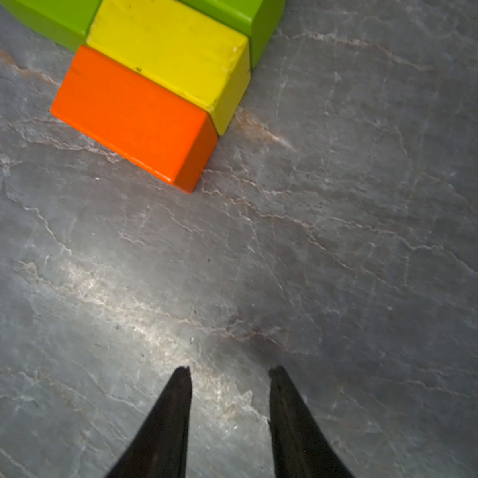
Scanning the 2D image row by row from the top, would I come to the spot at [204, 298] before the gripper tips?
yes

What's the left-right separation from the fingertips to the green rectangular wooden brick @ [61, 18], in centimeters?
left: 6.8 centimeters

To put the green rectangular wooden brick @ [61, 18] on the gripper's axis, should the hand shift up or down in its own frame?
up

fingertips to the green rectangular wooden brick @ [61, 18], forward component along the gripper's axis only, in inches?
2.8 inches

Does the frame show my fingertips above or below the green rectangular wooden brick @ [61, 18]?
below

